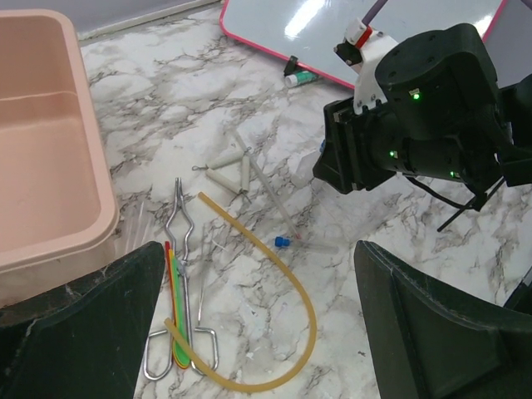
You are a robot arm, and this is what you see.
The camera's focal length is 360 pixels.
How far must the fingertips go to be at the pink plastic tub @ (22, 215) in mm?
=> 395 mm.
How far must the fingertips go to be at the blue cap @ (281, 241) in mm?
=> 315 mm.
